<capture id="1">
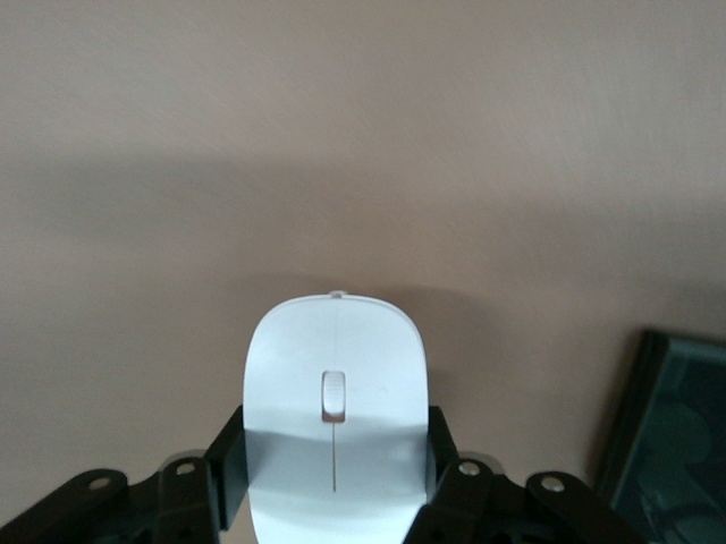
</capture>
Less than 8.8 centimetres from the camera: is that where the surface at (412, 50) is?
no
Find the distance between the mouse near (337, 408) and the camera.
12.6 centimetres
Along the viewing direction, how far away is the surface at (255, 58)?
15.0 centimetres
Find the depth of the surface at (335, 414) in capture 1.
12.6 centimetres
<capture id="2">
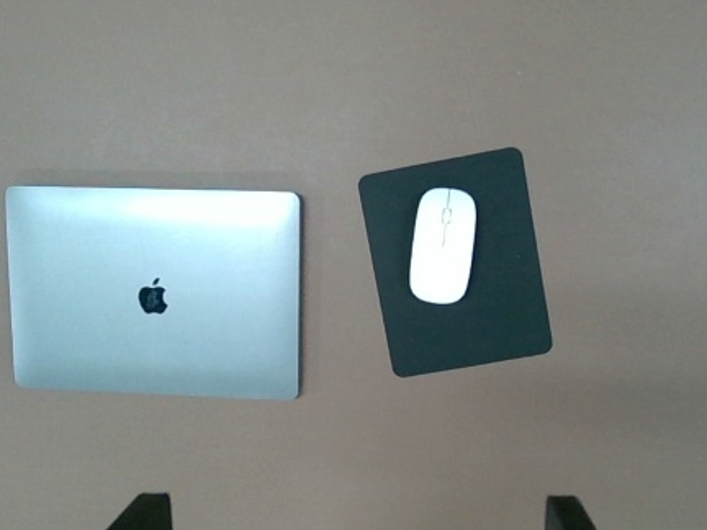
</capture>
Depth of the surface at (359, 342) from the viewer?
64.7 centimetres
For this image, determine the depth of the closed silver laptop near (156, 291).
65.8 centimetres
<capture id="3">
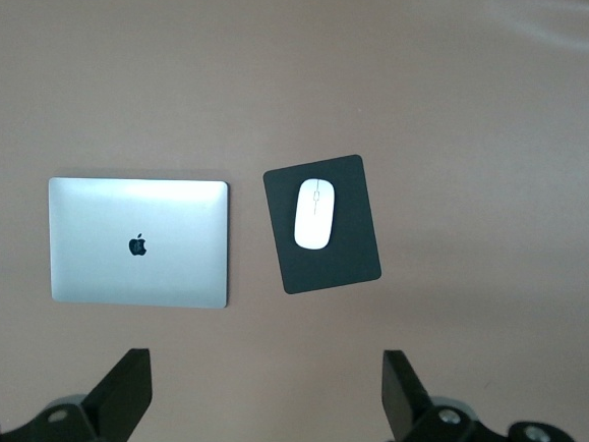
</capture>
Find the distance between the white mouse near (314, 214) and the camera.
62.4 centimetres
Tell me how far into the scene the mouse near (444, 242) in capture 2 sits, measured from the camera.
60.4 centimetres
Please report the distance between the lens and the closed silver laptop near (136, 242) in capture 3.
65.3 centimetres
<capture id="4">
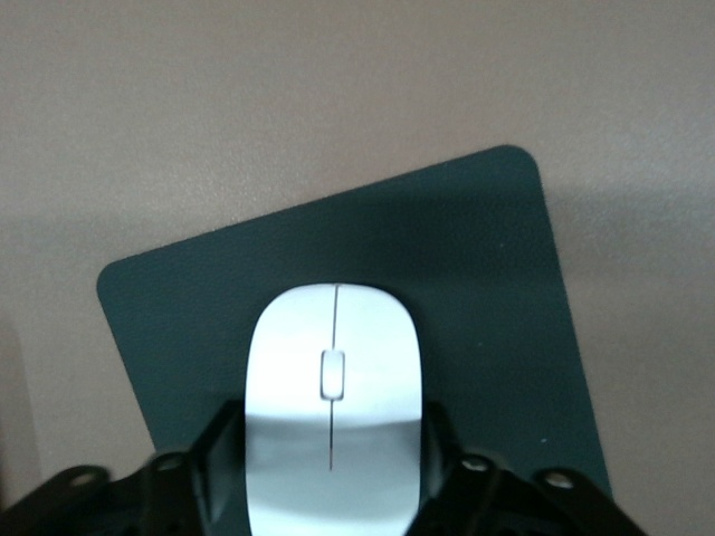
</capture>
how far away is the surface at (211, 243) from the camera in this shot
15.3 centimetres
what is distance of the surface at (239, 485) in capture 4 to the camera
16.2 centimetres
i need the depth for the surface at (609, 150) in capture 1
14.6 centimetres
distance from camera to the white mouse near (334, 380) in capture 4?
13.3 centimetres
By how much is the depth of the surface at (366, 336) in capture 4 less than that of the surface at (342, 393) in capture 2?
51.8 centimetres
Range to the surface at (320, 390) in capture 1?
12.6 centimetres
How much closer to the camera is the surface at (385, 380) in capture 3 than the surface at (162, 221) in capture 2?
50.0 centimetres
